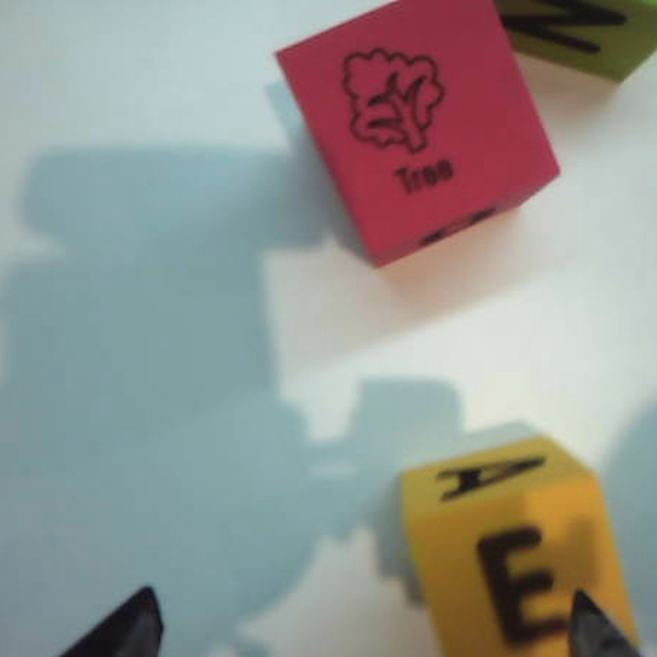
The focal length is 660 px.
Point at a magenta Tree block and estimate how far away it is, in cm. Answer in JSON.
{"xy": [414, 125], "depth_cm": 15.2}
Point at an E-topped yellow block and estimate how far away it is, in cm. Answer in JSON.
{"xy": [518, 574], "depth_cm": 16.6}
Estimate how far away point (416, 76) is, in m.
0.151
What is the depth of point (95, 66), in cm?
19.4
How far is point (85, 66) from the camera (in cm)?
19.4
